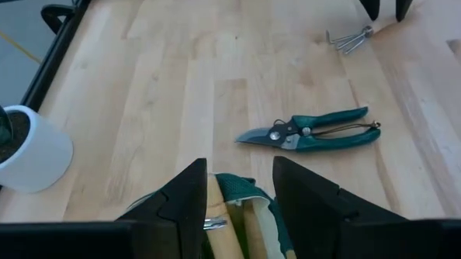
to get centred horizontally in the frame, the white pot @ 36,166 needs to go right.
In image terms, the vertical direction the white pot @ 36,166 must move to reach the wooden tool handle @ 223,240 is down.
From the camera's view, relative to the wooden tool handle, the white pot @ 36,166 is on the left.
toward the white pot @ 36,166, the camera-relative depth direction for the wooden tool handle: farther
